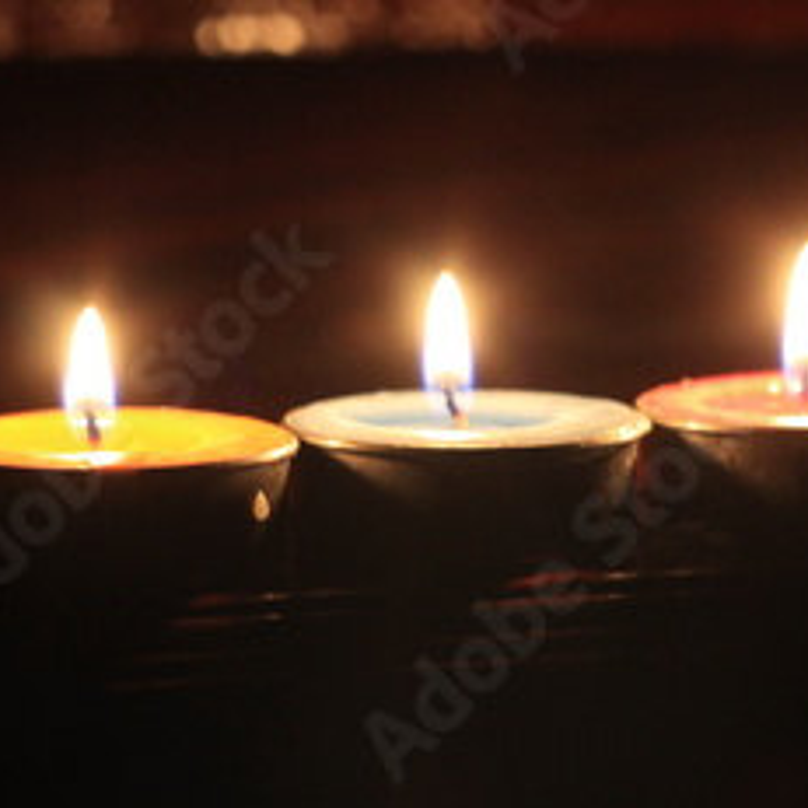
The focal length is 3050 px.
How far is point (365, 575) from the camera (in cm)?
32.3
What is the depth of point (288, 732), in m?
0.315
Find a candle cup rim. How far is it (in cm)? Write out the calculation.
Position in the image: (477, 442)
Opposite edges: (285, 424), (648, 424)
Apparent size = 648 - 285 = 363 px
Actual size: about 3.9 cm
Distance = focal length * actual size / apparent size = 3050 * 3.9 / 363 = 32.8 cm
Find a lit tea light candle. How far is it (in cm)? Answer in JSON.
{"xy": [96, 498], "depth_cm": 30.2}
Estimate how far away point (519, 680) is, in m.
0.321
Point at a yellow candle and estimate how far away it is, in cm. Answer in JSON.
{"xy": [117, 445], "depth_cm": 31.9}
